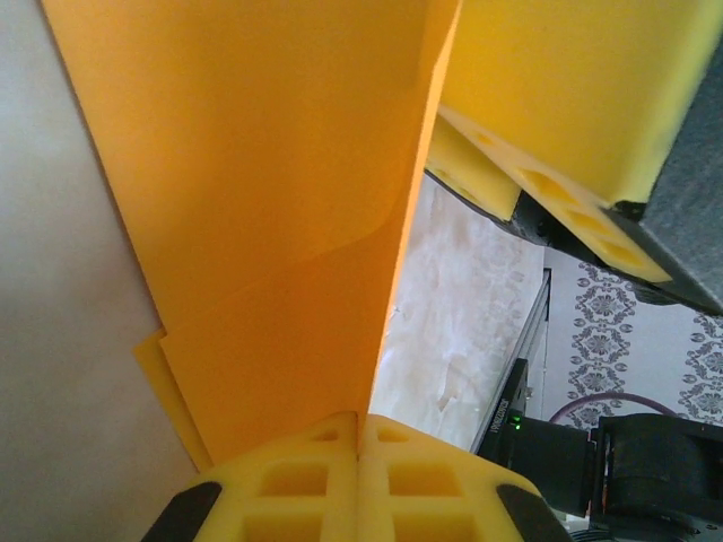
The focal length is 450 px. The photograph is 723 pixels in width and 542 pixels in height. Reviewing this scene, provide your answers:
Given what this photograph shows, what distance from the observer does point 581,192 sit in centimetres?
6.4

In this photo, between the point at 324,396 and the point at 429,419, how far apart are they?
137mm

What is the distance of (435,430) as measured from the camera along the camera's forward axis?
22.1 centimetres

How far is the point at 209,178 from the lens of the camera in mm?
74

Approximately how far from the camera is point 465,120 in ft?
0.226

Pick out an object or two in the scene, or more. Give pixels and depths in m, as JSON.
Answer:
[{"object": "paper", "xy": [271, 226], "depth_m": 0.078}]

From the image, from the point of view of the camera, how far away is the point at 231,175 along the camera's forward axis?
0.074m

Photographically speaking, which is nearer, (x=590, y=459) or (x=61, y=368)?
(x=61, y=368)

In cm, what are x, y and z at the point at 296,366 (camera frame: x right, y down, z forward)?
(-1.1, 1.8, 8.8)

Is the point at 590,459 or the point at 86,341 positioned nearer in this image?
the point at 86,341

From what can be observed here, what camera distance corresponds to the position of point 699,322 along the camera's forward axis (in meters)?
0.537

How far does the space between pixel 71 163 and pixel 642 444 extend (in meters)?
0.352

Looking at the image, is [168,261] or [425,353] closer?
[168,261]

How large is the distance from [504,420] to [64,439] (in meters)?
0.334

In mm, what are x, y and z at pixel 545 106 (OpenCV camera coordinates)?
(27, -24, 63)

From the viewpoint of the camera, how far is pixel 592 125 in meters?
0.061

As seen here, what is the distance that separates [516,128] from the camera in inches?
2.56

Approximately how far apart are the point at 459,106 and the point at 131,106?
0.161 feet
